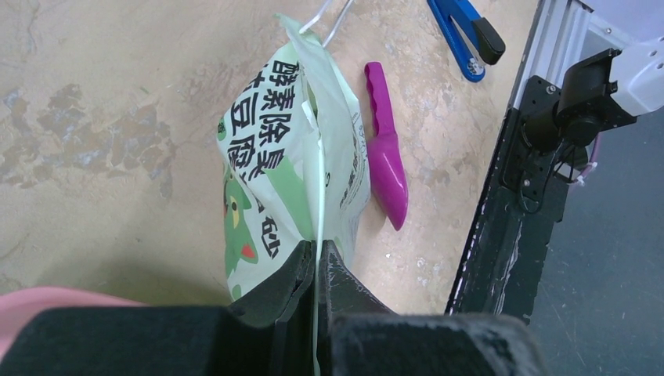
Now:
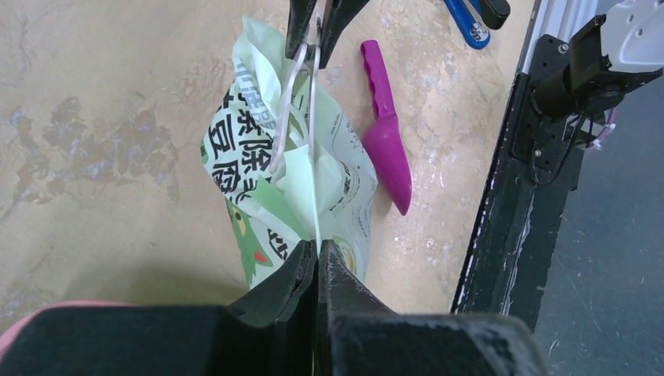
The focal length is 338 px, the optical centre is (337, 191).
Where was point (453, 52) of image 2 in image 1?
[451, 82]
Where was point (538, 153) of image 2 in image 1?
[527, 183]
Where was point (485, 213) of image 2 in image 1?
[475, 237]
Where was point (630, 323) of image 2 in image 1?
[612, 359]
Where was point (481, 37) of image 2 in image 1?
[477, 72]
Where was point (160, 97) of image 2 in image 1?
[164, 94]
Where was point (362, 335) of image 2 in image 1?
on the gripper
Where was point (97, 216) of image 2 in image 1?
[82, 206]
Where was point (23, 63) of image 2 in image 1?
[28, 47]
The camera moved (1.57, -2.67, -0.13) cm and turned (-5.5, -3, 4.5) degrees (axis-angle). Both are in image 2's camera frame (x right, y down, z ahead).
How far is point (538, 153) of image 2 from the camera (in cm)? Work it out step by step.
In image 1: (527, 183)
Lens distortion: small
With the camera's turn undone = (527, 183) rotated by (5.5, 3, -4.5) degrees = (550, 133)
Shift in y = 133 - 153 = -20 px
Pixels from centre = 133 - 191 = -58 px
Depth = (focal length * move down - pixels from centre * move ahead) / shift = (338 * (-2.67) - (-58) * (-0.13)) / (-20) = (-902.46 - 7.54) / (-20) = -910 / (-20) = 45.5 cm
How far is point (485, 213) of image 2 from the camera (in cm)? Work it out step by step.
In image 1: (475, 237)
Lens distortion: small
With the camera's turn undone = (475, 237) rotated by (5.5, 3, -4.5) degrees = (497, 193)
Shift in y = 193 - 213 = -20 px
Pixels from centre = 193 - 191 = 2 px
Depth = (focal length * move down - pixels from centre * move ahead) / shift = (338 * (-2.67) - 2 * (-0.13)) / (-20) = (-902.46 - (-0.26)) / (-20) = -902.2 / (-20) = 45.1 cm
